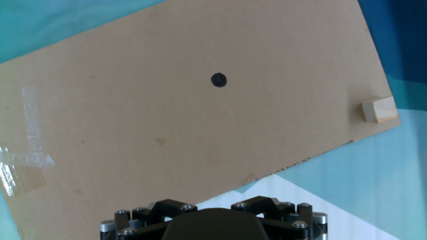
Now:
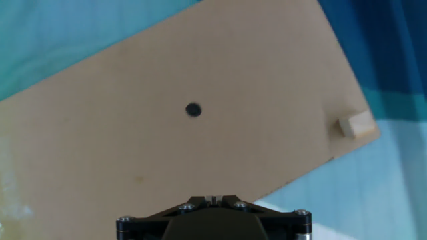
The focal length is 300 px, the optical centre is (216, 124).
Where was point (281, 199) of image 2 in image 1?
[296, 175]
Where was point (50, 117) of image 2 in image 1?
[79, 73]
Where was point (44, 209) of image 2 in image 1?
[65, 161]
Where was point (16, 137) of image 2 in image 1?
[45, 89]
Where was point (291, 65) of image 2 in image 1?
[320, 45]
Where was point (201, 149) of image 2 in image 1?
[222, 119]
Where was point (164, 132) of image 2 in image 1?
[188, 99]
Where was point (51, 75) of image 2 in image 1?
[84, 32]
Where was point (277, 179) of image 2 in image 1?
[294, 156]
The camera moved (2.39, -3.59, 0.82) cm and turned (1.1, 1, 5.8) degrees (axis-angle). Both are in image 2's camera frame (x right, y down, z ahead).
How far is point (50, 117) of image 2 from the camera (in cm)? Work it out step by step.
Same point in image 1: (79, 73)
Lens distortion: small
Corrected for the turn = (79, 73) rotated by (-1.1, -1, -5.8) degrees = (69, 93)
Disparity in y = 93 − 117 = -24 px
Pixels from centre = 93 − 124 = -31 px
Depth = (focal length × move down − pixels from centre × move ahead) ÷ disparity = (300 × (-3.59) − (-31) × 0.82) ÷ (-24) = (-1077 − (-25.42)) ÷ (-24) = -1051.58 ÷ (-24) = 43.8 cm
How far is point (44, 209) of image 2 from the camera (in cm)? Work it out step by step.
Same point in image 1: (65, 161)
Lens distortion: small
Corrected for the turn = (65, 161) rotated by (-1.1, -1, -5.8) degrees = (63, 183)
Disparity in y = 183 − 209 = -26 px
Pixels from centre = 183 − 124 = 59 px
Depth = (focal length × move down − pixels from centre × move ahead) ÷ disparity = (300 × (-3.59) − 59 × 0.82) ÷ (-26) = (-1077 − 48.38) ÷ (-26) = -1125.38 ÷ (-26) = 43.3 cm
